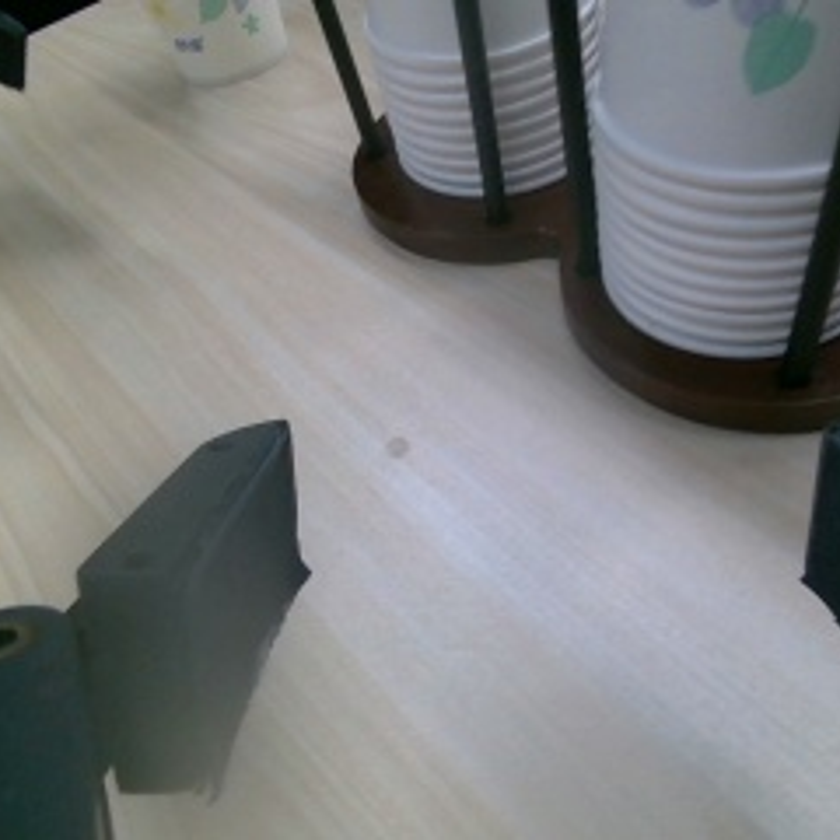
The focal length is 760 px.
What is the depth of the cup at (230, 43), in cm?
32.8
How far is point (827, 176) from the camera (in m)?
0.141
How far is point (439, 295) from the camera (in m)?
0.232
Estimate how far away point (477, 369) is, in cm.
21.1
